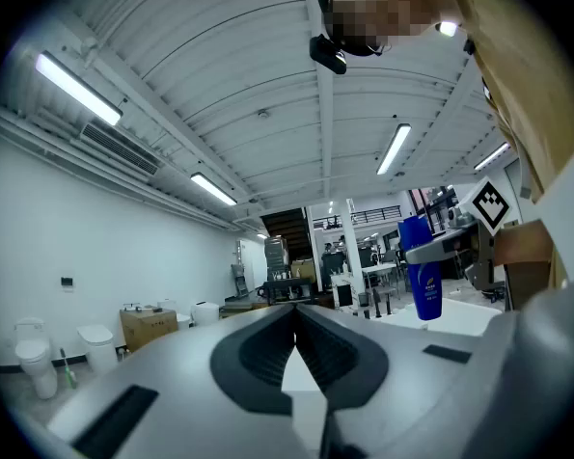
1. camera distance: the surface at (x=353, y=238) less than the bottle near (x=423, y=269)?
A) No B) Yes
A
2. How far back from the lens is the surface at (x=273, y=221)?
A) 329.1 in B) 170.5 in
B
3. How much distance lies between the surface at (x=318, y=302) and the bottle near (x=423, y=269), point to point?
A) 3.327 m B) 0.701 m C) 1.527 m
A
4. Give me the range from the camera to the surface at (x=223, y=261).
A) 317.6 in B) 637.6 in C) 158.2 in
C
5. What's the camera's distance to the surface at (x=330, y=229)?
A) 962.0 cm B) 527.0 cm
B
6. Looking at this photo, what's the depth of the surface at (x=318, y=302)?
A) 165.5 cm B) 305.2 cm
B
